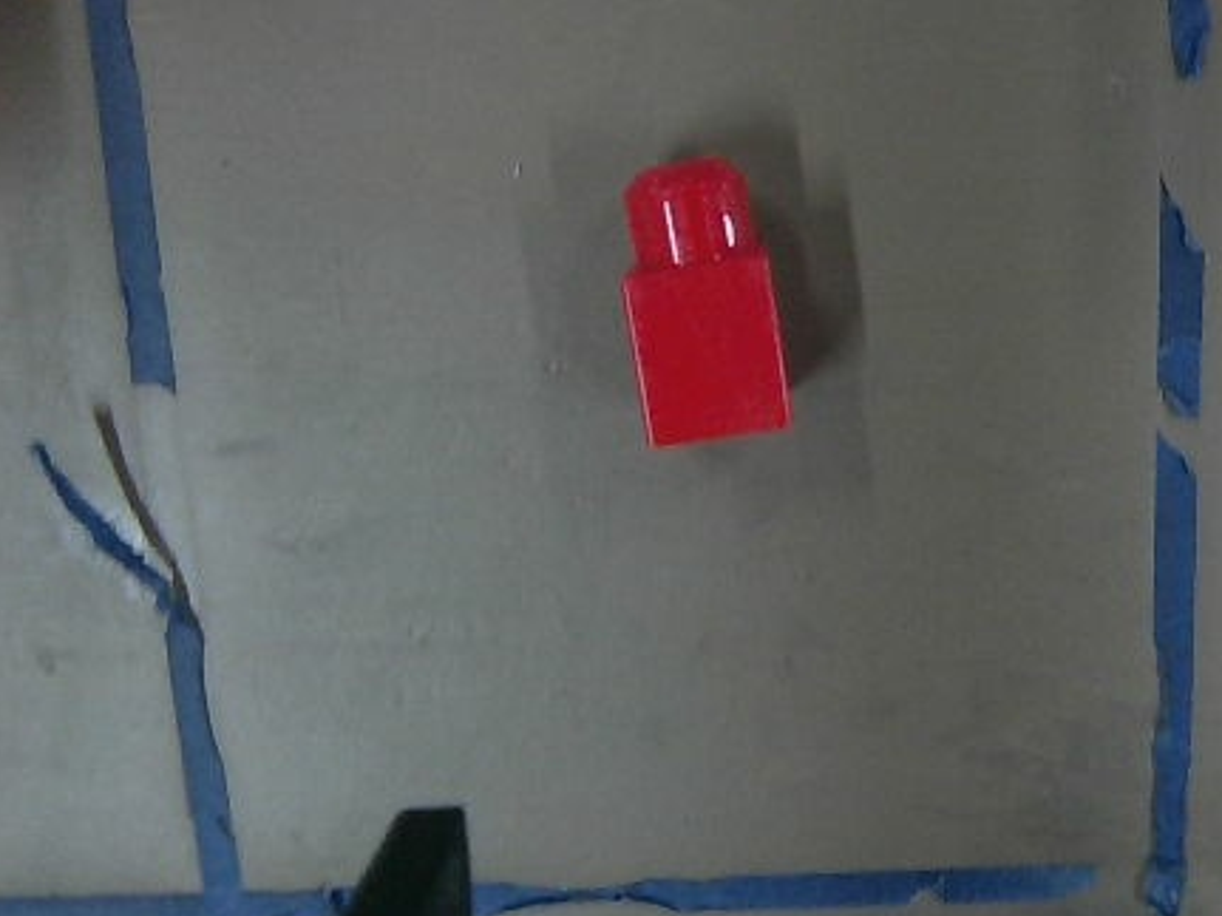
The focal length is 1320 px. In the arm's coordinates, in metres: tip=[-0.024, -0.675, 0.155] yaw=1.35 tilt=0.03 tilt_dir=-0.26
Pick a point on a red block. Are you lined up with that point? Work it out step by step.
Red block: pixel (701, 304)
Where the gripper would land: (806, 514)
Gap right in the picture ≈ -0.021 m
Gap up in the picture ≈ 0.054 m
Picture right, in the arm's axes = (cos(yaw), sin(yaw)) = (cos(1.35), sin(1.35)) = (0.219, 0.976)
Picture up, in the arm's axes = (-sin(yaw), cos(yaw)) = (-0.976, 0.219)
Move = gap right × picture right + gap up × picture up = -0.021 × (0.219, 0.976) + 0.054 × (-0.976, 0.219) = (-0.057, -0.009) m
Target = tip + move = (-0.024, -0.675) + (-0.057, -0.009) = (-0.081, -0.684) m
Length of the move = √((-0.057)² + (-0.009)²) = 0.058 m
Lined up (within 0.02 m)? 0.058 ≥ 0.02, so no
